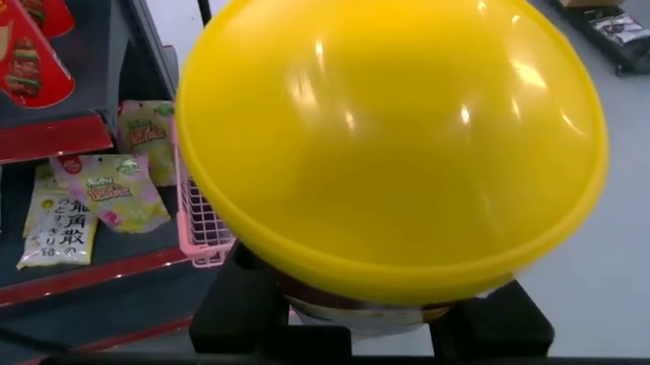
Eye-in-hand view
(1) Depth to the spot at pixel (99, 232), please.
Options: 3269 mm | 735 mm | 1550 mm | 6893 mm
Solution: 735 mm
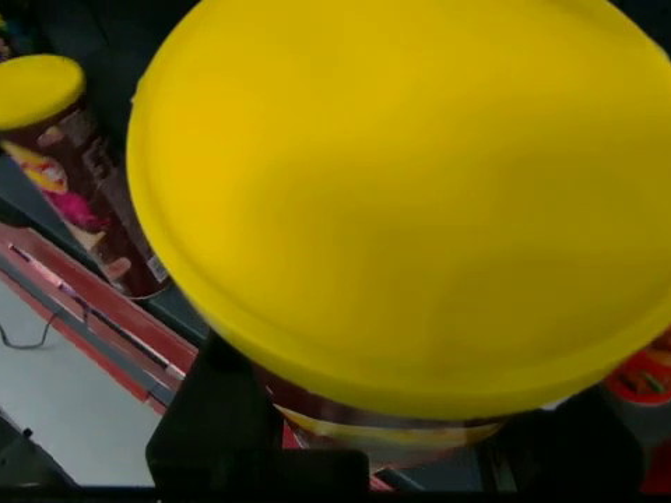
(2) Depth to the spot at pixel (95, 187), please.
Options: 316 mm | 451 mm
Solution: 316 mm
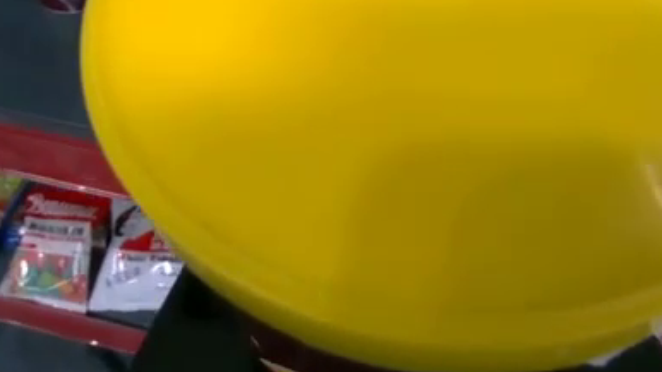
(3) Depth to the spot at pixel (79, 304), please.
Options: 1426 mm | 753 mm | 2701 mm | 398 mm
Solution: 753 mm
